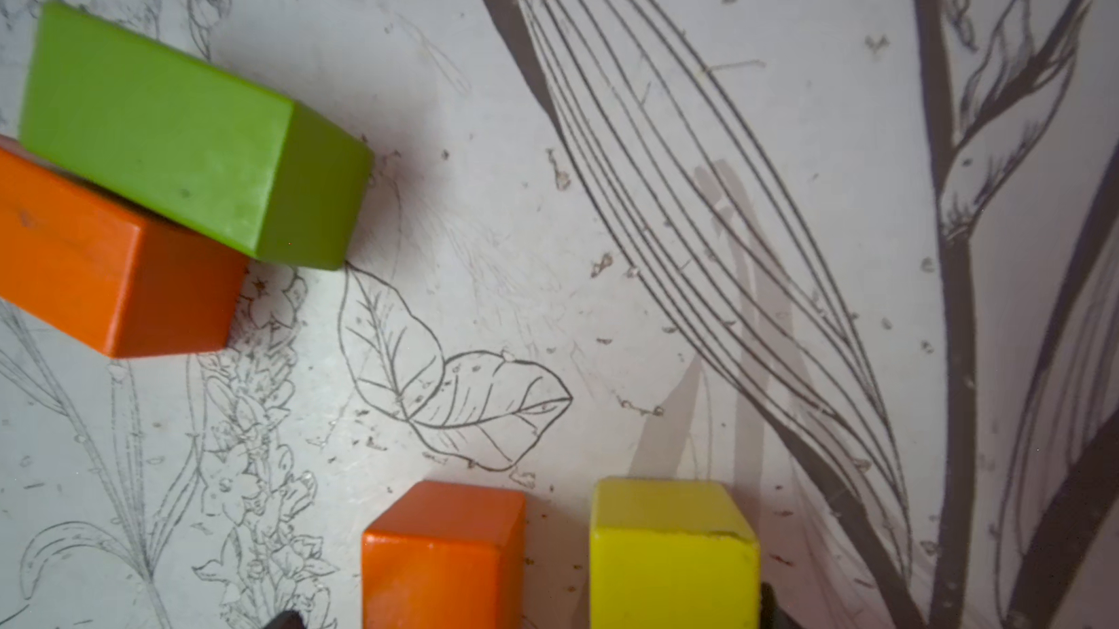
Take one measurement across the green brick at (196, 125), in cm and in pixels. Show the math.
True span ≈ 2.9 cm
Edge pixels: (160, 212), (220, 70)
Span in the image = √((220 - 160)² + (212 - 70)²) = 154 px
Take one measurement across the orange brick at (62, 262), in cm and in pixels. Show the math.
True span ≈ 3.1 cm
Edge pixels: (36, 316), (99, 190)
Span in the image = √((99 - 36)² + (316 - 190)²) = 141 px
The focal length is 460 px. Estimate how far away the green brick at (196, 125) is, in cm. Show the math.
Depth = focal length × true span / span in the image = 460 × 2.9 / 154 = 8.7 cm
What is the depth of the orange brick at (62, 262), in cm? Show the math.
Depth = focal length × true span / span in the image = 460 × 3.1 / 141 = 10.1 cm
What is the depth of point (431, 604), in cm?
9.2
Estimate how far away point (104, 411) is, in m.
0.137
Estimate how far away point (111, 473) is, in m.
0.139
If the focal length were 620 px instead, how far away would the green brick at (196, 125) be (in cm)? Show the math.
Depth = focal length × true span / span in the image = 620 × 2.9 / 154 = 11.7 cm
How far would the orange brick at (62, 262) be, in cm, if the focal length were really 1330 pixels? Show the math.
Depth = focal length × true span / span in the image = 1330 × 3.1 / 141 = 29.2 cm
